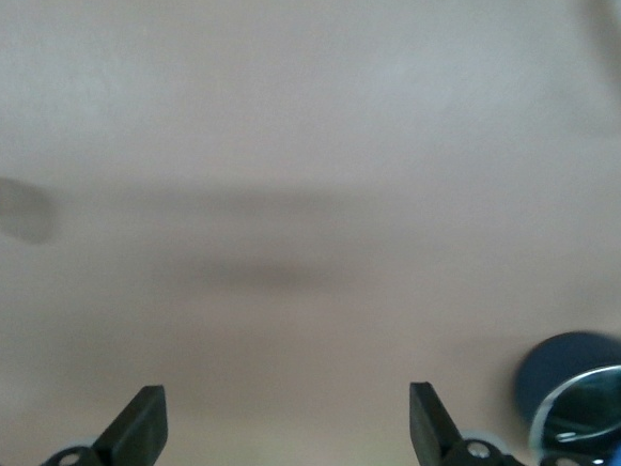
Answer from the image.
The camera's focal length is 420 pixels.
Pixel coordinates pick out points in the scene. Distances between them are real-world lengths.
### The spot at pixel (4, 121) from the spot at pixel (377, 175), distance? Reply in plain English.
The direct distance between the spot at pixel (4, 121) and the spot at pixel (377, 175) works out to 19 in.

### Of the spot at pixel (394, 307) and the spot at pixel (482, 76), which is a longer way from the camera? Reply in plain English.
Of the spot at pixel (394, 307) and the spot at pixel (482, 76), the one with the larger depth is the spot at pixel (394, 307).

### Between the spot at pixel (482, 76) and the spot at pixel (468, 165), what's the distance? Reply in plain English.
The spot at pixel (482, 76) and the spot at pixel (468, 165) are 4 in apart.

### From the viewpoint of this shot, is the spot at pixel (377, 175) under 9.3 in away? (yes/no)
no

